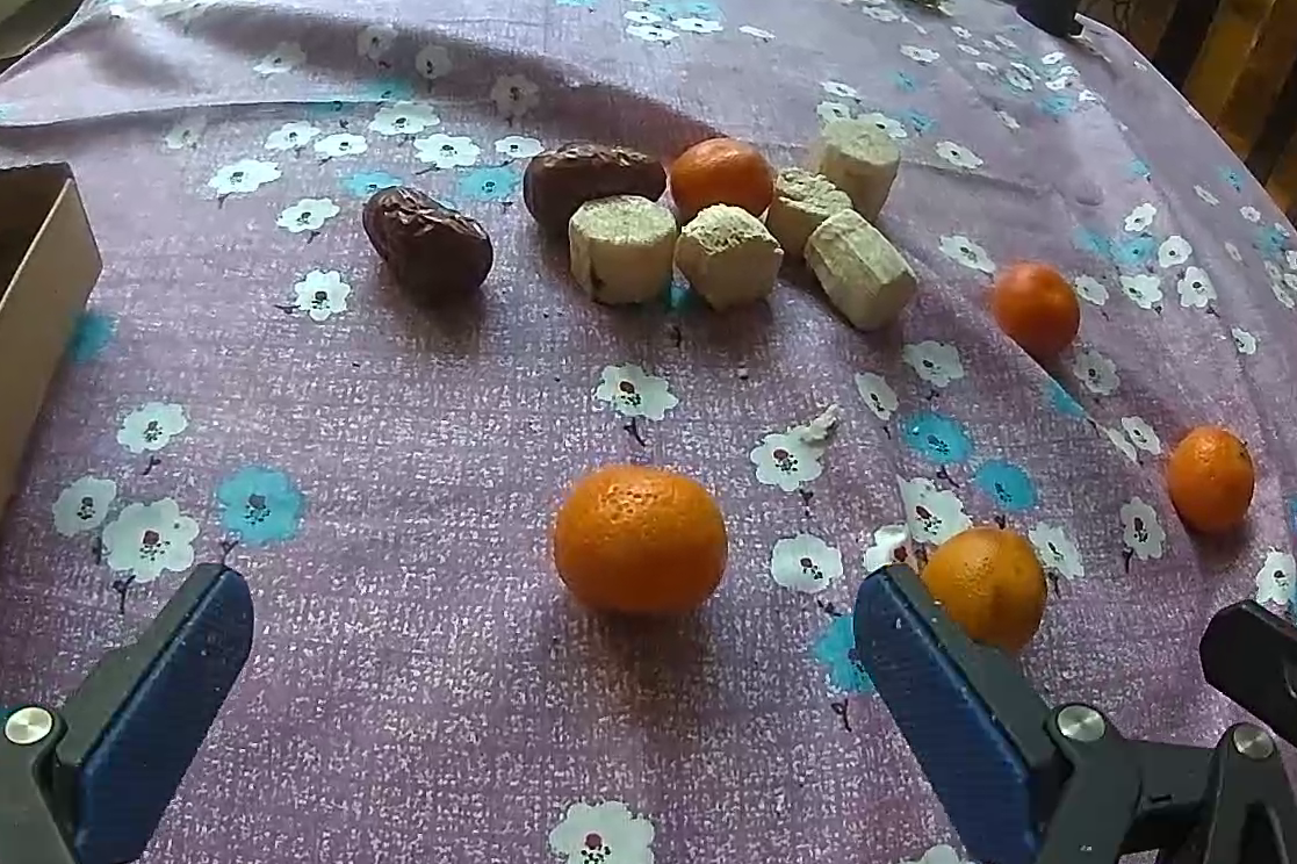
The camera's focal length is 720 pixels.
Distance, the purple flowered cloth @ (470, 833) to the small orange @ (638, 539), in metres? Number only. 0.069
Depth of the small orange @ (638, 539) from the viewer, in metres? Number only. 0.131
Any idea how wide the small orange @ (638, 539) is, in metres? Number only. 0.035
